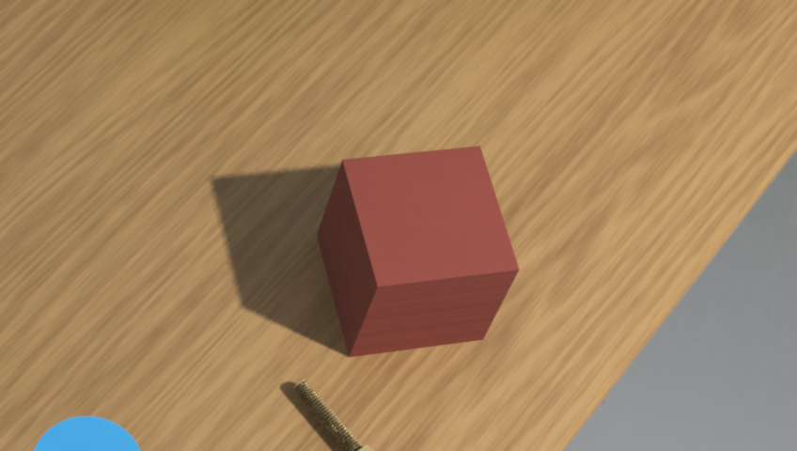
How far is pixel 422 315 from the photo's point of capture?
28.79 inches

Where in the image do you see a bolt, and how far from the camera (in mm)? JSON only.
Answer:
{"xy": [328, 417], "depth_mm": 724}

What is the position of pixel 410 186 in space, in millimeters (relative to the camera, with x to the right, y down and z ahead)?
(4, -14, 728)

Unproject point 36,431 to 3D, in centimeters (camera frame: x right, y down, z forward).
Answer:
(-12.6, 7.2, 70.5)

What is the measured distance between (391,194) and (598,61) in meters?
0.159

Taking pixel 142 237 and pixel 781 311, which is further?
pixel 781 311

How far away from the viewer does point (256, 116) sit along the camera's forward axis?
79.4 centimetres

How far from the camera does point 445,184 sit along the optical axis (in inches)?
28.79

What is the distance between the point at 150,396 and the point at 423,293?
0.341 feet

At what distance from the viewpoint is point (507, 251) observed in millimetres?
722

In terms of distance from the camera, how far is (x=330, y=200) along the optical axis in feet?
2.454

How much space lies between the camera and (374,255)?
0.709 m

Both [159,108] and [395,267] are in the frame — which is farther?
[159,108]

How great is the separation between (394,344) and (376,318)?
2.6cm

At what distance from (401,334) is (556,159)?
0.117 metres

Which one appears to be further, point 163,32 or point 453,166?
point 163,32

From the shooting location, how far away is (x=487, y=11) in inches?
33.33

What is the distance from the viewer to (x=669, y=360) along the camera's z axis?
5.071 feet
